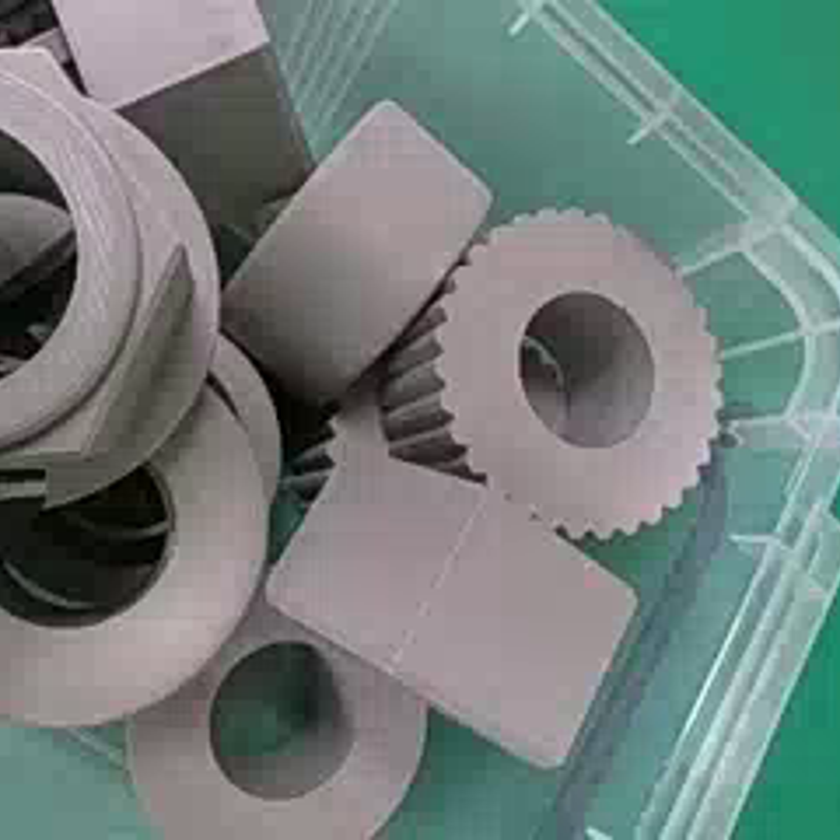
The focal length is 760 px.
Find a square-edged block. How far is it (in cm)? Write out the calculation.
Position in the image: (519, 631)
Edge pixels: (471, 725), (570, 548)
Size in pixels = √((570 - 471)² + (725 - 548)²) = 203 px
Real size ≈ 4.8 cm
Depth = focal length · real size / size in pixels = 760 · 4.8 / 203 = 18.0 cm
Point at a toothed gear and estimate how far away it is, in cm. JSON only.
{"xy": [600, 474], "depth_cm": 23.4}
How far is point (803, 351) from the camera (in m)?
0.24
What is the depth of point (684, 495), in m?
0.25
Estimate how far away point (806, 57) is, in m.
0.44
